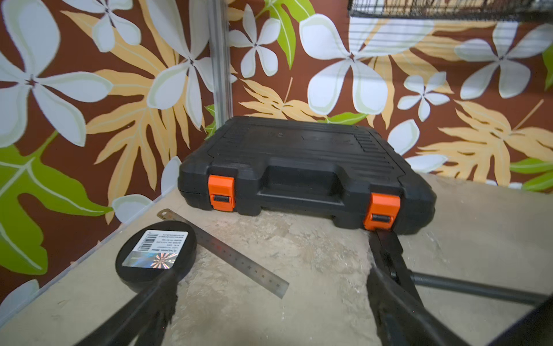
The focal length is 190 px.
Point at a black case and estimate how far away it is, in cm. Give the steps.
Location: (298, 167)
Endpoints: (185, 158), (431, 186)
Size in pixels = √((431 − 185)² + (186 − 158)²) = 248 px
Actual size ≈ 34.6 cm
Distance = focal length × actual size ÷ size in pixels = 190 × 34.6 ÷ 248 = 26.5 cm
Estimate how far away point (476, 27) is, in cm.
36.0
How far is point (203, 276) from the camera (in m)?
0.221
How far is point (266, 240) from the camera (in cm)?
26.6
